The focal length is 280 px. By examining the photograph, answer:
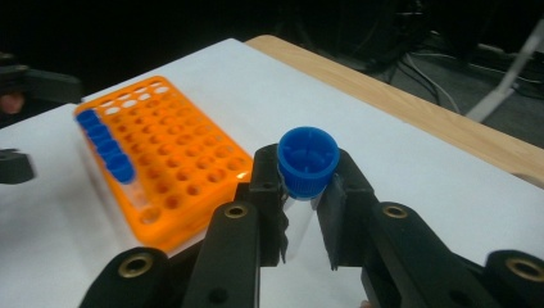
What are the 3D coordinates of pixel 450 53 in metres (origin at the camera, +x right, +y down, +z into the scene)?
(1.008, -0.562, 1.553)

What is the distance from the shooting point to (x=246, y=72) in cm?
49.1

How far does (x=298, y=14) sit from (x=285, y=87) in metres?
1.210

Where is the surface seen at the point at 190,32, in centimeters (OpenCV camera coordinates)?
(-35.4, -52.8, 121.6)

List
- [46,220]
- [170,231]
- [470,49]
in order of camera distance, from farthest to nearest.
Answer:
1. [470,49]
2. [46,220]
3. [170,231]

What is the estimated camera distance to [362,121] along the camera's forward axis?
1.260 ft

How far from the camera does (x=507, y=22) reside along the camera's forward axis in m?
1.596

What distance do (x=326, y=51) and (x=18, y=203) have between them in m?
1.511

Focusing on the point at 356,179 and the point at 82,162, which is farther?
the point at 82,162

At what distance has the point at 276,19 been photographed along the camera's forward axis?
5.014 feet

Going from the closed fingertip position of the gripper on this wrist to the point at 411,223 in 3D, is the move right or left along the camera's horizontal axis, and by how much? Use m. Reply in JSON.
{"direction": "right", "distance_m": 0.024}

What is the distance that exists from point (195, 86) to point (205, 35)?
943 millimetres

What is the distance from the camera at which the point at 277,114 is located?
404 millimetres

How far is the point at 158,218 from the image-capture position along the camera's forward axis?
0.236 metres

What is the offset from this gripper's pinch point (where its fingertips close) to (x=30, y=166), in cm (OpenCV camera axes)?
(-16.4, 0.2, 6.5)

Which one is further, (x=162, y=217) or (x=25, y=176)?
(x=162, y=217)

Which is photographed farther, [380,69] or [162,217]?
[380,69]

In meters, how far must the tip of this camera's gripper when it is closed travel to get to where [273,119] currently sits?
0.290

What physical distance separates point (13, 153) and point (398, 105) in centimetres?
45.5

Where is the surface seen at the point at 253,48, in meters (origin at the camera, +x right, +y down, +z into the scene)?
(-0.036, -0.210, 0.555)

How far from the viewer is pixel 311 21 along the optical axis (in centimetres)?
148.3

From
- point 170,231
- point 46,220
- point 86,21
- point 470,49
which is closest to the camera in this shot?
point 170,231

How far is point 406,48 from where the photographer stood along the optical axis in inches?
67.05

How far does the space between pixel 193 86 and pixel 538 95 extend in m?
1.760

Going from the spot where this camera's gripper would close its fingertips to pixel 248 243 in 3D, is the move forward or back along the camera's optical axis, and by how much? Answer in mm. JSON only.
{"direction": "back", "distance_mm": 54}

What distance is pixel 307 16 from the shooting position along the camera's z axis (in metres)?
1.472

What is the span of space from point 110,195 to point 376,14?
4.674 ft
